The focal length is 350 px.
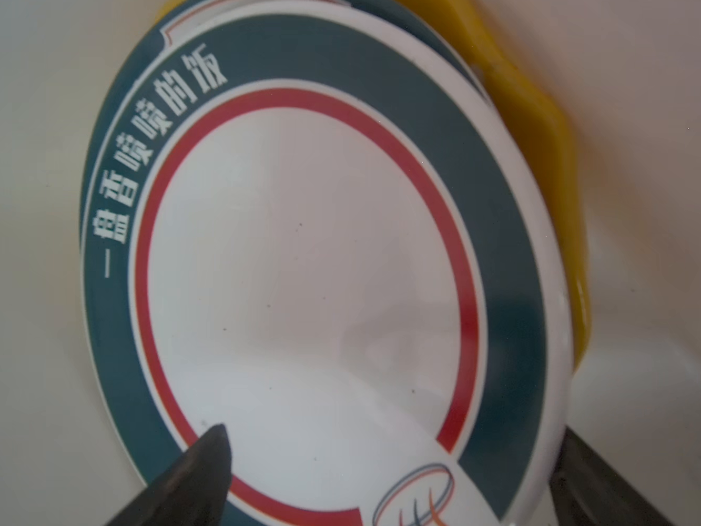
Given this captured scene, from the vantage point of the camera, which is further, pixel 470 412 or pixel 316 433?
pixel 316 433

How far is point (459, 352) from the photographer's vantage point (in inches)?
3.93

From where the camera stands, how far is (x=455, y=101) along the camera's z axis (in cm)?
8.4

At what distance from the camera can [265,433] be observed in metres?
0.137

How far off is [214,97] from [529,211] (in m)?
0.106

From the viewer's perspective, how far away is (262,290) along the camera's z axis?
129mm

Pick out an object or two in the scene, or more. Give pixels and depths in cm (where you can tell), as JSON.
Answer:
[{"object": "yellow scalloped plate", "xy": [549, 153]}, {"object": "white plate", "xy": [314, 290], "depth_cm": 12.0}]

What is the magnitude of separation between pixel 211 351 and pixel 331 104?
0.096m

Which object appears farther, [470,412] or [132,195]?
[132,195]

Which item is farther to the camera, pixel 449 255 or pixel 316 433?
pixel 316 433

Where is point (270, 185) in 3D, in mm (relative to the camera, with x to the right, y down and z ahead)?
(-26, -25, 121)

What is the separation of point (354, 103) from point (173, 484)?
99 millimetres

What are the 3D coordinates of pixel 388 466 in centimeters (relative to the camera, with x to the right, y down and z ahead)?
(1.3, 6.1, 11.7)

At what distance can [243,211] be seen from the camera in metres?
0.127

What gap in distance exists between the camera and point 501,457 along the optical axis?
9.5cm

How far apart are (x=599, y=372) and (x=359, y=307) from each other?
96mm

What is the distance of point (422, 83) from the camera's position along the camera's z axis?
8.8cm

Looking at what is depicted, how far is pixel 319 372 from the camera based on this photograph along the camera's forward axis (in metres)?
0.124
